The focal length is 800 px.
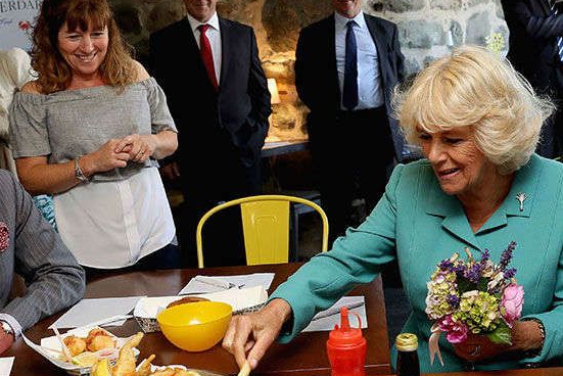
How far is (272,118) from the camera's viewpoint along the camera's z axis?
566 cm

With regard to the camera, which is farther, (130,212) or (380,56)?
(380,56)

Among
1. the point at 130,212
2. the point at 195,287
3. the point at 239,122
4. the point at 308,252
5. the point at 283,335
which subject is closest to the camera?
the point at 283,335

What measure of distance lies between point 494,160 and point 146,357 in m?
0.86

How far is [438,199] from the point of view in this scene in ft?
6.27

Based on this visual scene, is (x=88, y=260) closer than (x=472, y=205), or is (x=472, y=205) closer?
(x=472, y=205)

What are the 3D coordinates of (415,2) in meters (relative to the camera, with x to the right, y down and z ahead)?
(0.91, -1.27, 5.67)

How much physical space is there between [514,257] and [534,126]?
0.29 metres

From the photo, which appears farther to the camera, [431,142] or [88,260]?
[88,260]

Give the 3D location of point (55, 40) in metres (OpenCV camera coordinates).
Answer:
(-0.75, -0.49, 2.66)

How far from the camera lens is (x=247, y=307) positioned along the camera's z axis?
1.87 m

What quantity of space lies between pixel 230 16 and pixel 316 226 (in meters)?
1.59

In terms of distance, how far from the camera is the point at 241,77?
4727 millimetres

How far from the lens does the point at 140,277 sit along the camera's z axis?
7.92ft

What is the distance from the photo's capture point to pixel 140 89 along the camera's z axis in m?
2.79

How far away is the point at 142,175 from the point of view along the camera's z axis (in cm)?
275

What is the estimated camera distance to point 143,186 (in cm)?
274

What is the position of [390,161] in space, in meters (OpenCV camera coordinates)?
(0.68, -0.16, 5.12)

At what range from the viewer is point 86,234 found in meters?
2.68

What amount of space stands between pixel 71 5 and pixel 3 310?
109 cm

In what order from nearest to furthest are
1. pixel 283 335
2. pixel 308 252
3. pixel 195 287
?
pixel 283 335
pixel 195 287
pixel 308 252

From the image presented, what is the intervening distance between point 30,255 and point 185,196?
2775 millimetres

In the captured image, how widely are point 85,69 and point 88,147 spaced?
259 millimetres
